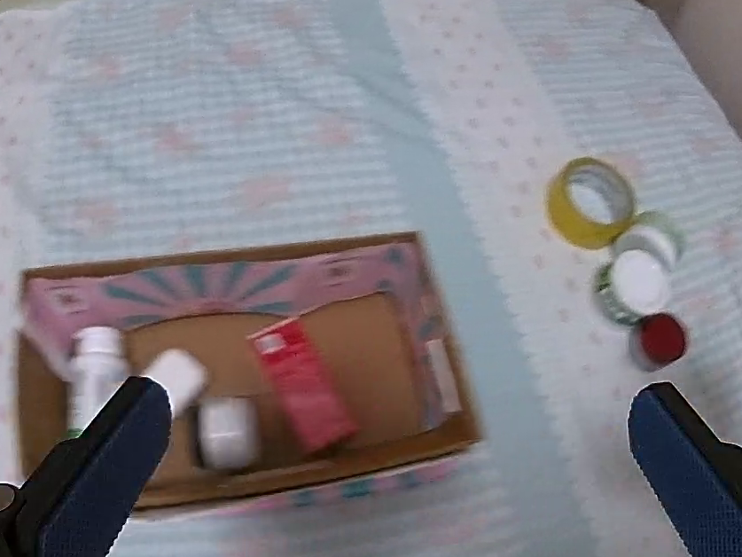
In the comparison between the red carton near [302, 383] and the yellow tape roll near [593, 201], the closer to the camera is the red carton.
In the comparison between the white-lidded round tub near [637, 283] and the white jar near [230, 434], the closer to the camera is the white jar.
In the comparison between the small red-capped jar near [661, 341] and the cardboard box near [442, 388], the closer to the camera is the cardboard box.
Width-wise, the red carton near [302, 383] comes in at 4 cm.
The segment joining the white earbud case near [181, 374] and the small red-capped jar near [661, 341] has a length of 42 cm.
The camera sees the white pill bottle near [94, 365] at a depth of 35 cm.
